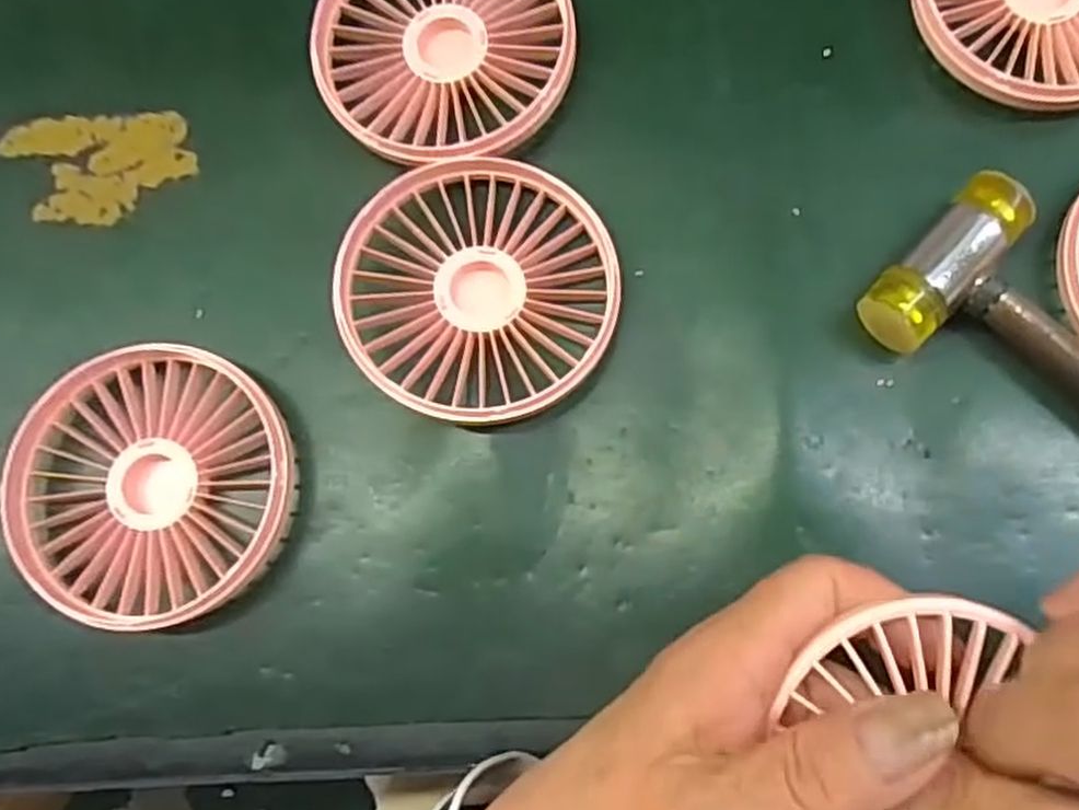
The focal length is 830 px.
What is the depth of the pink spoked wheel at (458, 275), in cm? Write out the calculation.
Endpoints: (331, 291), (620, 291)
Real span ≈ 9.5 cm
Apparent span = 620 − 331 = 289 px
Distance = focal length × real span / apparent span = 830 × 9.5 / 289 = 27.3 cm
